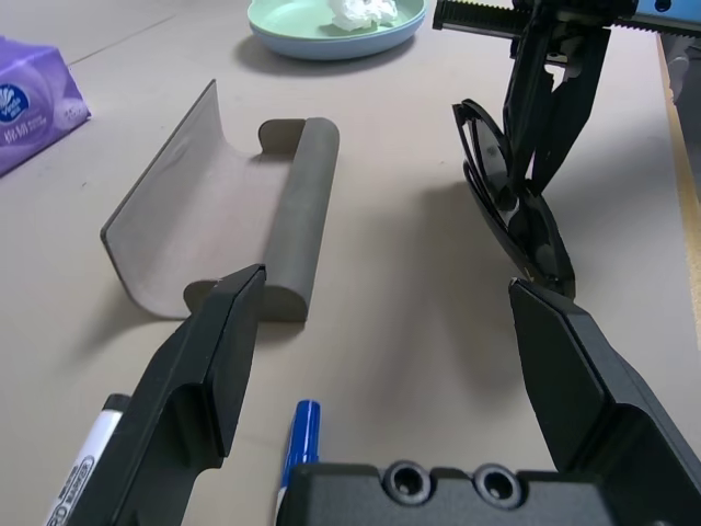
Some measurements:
foreground pick, the point at (329, 106) vs the point at (242, 441): the point at (242, 441)
distance from the point at (9, 192) to the point at (88, 462): 0.247 meters
range to the point at (9, 192): 0.307 meters
distance the point at (162, 431) to the point at (492, 435): 0.134 meters
how much farther the point at (680, 231) is than the point at (492, 435): 0.073 meters
closer: the point at (162, 431) or the point at (88, 462): the point at (162, 431)
3D dist the point at (329, 106) to the point at (680, 231): 0.269 meters
